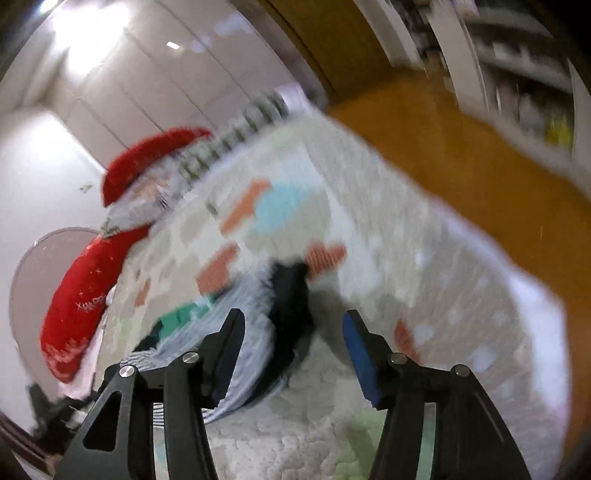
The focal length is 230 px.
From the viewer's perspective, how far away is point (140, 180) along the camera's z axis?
2.414 ft

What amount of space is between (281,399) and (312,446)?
4.5cm

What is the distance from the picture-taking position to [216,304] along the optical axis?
0.228 meters

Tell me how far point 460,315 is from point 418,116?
4.987ft

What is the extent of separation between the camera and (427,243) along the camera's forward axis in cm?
15.9

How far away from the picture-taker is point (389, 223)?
0.188 m

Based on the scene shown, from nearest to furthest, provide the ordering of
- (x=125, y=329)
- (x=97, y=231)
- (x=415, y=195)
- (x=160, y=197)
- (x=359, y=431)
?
1. (x=359, y=431)
2. (x=415, y=195)
3. (x=125, y=329)
4. (x=160, y=197)
5. (x=97, y=231)

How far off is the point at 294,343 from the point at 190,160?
26.86 inches

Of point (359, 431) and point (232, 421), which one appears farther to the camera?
point (232, 421)

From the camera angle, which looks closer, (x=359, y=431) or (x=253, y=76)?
(x=359, y=431)

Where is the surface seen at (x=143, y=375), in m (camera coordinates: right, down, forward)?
(-0.056, 0.046, 0.063)

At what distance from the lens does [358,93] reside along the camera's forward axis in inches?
69.45

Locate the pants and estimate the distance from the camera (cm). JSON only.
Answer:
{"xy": [284, 314], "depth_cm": 16.3}

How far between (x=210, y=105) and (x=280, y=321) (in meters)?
2.136

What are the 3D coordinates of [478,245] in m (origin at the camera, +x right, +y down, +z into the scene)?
(0.147, -0.007, 0.135)

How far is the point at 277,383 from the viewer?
0.515 ft

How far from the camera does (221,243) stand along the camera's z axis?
32.8cm

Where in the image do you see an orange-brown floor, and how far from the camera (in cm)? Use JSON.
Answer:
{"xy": [461, 166], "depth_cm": 73.7}

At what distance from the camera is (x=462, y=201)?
2.185 feet
